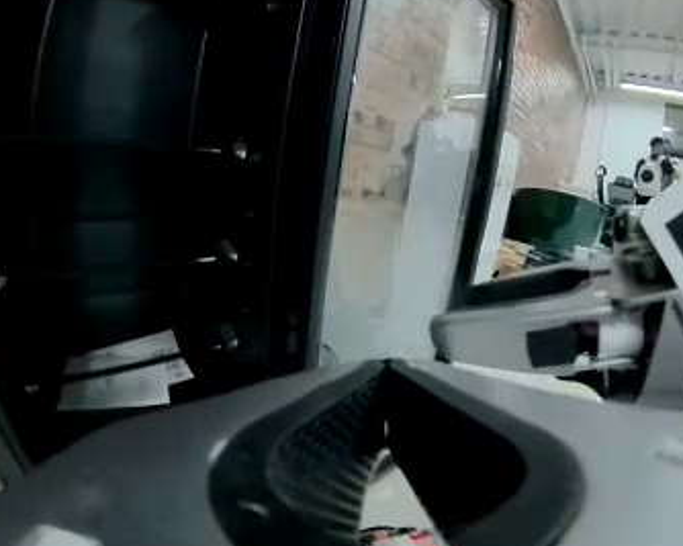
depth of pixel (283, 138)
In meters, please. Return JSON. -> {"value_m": 0.324}
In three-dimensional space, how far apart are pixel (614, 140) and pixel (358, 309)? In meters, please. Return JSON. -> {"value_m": 5.053}
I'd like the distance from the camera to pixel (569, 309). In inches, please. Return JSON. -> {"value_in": 4.8}
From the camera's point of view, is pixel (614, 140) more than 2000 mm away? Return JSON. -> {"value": true}
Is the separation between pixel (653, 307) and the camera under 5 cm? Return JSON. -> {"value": false}
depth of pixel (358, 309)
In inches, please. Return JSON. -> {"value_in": 18.7}
